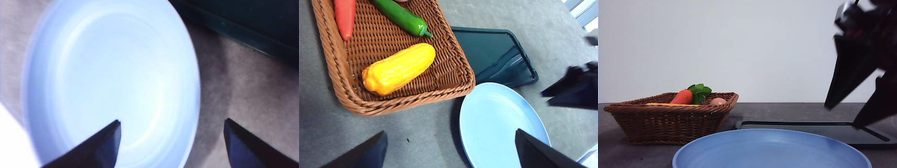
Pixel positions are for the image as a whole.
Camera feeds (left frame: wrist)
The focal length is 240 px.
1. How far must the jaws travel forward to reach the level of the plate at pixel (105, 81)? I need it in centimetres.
10.4
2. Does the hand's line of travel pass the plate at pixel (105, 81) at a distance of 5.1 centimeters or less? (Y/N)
N
